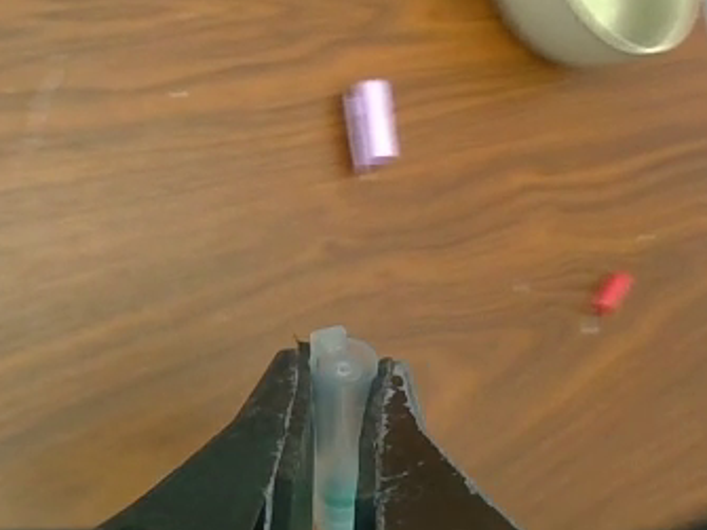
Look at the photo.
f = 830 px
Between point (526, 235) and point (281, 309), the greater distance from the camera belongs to point (526, 235).
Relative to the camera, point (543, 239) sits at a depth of 49.0 cm.
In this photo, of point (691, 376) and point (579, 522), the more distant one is point (691, 376).
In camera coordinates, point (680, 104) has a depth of 59.0 cm.
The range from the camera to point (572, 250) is 50.5 cm.
